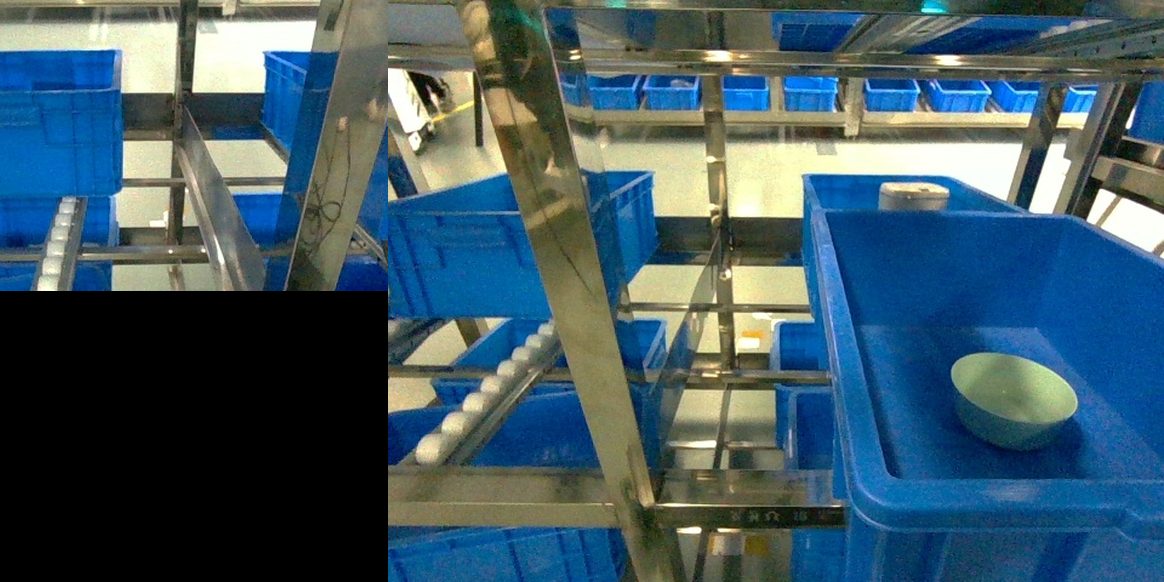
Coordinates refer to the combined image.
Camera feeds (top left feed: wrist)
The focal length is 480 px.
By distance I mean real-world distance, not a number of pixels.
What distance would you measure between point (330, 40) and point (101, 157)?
46.7cm

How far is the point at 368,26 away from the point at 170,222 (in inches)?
41.49

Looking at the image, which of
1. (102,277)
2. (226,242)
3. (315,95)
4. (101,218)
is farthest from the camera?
(101,218)

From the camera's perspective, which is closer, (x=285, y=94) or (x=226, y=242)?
(x=226, y=242)

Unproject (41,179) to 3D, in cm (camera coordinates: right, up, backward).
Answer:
(-22.0, -5.0, -66.8)

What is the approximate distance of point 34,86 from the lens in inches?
40.34

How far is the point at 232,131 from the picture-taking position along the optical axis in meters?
1.119

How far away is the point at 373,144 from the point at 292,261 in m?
0.097

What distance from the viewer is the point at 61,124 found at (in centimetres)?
64.0

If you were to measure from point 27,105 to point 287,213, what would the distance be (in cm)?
41.8

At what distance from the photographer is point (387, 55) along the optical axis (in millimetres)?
253

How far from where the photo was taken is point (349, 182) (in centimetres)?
29.3

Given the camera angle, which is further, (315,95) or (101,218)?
(101,218)

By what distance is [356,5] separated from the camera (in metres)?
0.238

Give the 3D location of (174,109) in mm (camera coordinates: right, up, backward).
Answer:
(-47, 82, -1087)

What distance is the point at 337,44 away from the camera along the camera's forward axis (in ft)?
0.829

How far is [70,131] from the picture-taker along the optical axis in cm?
64.7
